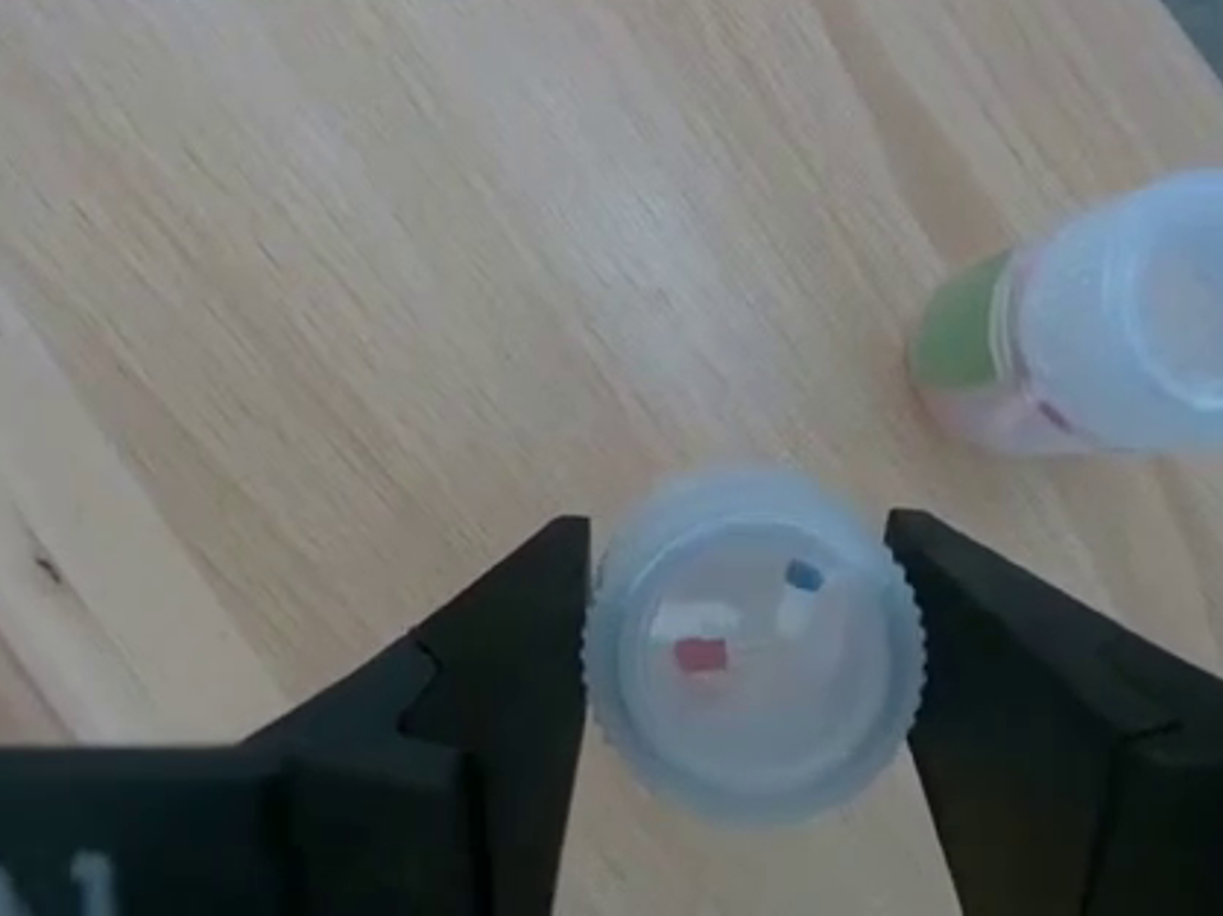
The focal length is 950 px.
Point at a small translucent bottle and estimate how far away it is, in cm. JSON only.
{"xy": [750, 651], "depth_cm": 9.0}
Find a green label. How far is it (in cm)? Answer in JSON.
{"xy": [961, 329], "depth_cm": 14.1}
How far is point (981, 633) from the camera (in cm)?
8.0
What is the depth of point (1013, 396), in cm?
12.8
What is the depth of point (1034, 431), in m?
0.131
